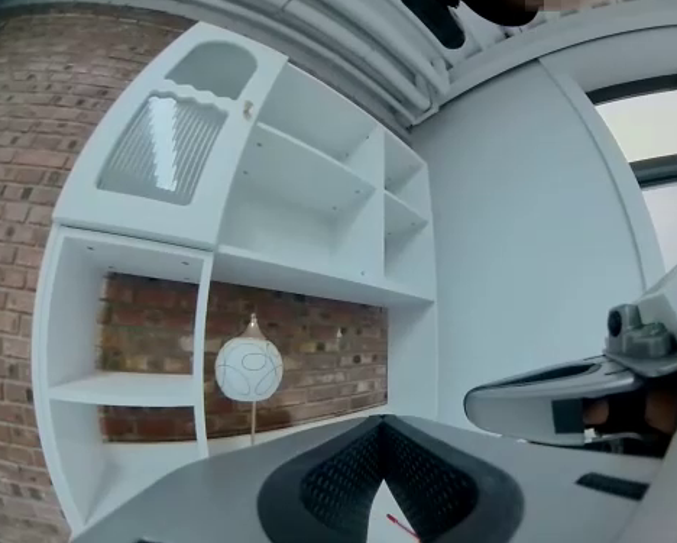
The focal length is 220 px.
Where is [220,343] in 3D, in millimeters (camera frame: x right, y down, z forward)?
(-353, 201, 599)

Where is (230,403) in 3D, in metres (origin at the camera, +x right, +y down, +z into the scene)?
(-0.336, 0.376, 0.563)

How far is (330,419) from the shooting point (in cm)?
66.2

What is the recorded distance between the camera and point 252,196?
68.8cm

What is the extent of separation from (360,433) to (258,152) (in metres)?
0.654

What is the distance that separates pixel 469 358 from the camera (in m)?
0.666

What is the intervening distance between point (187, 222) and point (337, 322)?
24.40 inches

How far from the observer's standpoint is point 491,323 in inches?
28.65

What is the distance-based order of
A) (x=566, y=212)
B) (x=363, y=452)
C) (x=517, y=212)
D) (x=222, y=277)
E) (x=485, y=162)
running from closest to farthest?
(x=363, y=452), (x=222, y=277), (x=566, y=212), (x=517, y=212), (x=485, y=162)

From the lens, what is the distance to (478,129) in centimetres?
104.5

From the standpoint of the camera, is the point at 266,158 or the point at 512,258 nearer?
the point at 266,158

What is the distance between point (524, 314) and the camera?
662 mm

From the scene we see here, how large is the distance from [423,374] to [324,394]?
0.376m

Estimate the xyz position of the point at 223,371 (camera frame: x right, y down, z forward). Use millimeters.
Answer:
(-210, 169, 351)

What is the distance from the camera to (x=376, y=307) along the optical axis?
3.178 ft

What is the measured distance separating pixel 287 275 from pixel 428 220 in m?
0.604

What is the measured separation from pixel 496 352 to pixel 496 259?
41.8 cm

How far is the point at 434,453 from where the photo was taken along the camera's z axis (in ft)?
0.173

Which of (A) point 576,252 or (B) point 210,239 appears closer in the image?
(B) point 210,239

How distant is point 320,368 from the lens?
2.461 ft

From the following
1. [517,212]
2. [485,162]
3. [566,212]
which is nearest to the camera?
[566,212]

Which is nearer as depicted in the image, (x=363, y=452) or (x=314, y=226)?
(x=363, y=452)

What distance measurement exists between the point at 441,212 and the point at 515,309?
667 mm
